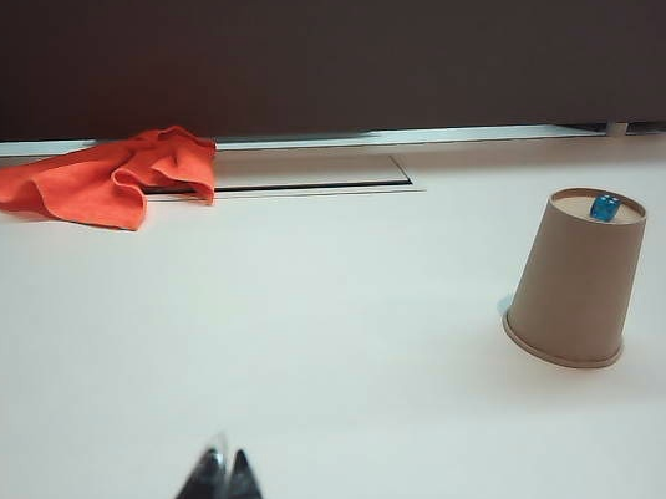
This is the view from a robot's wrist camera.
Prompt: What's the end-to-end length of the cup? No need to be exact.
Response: 4 in

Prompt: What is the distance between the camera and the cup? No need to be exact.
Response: 13 in

